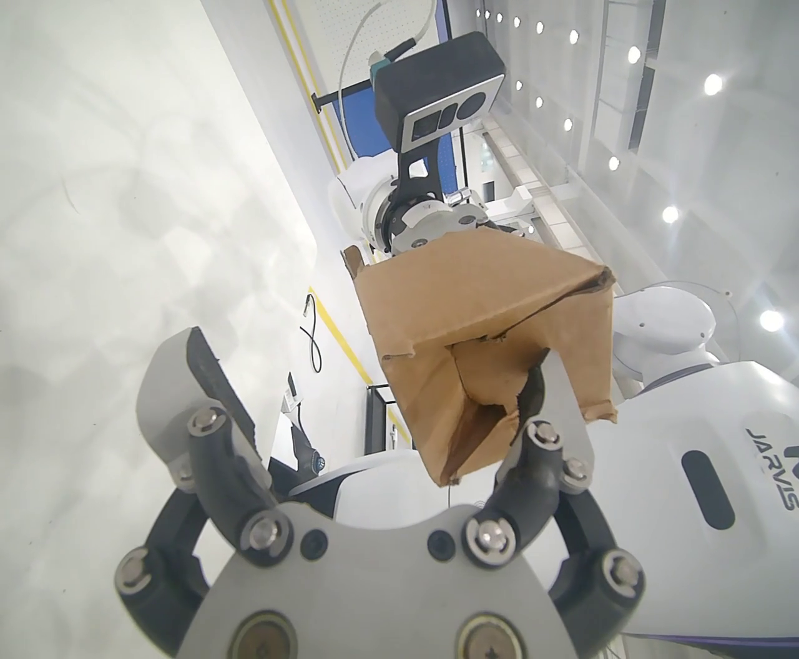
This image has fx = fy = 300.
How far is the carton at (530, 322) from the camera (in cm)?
9.9
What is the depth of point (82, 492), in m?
0.17
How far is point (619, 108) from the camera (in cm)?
375.4
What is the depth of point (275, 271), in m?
0.44
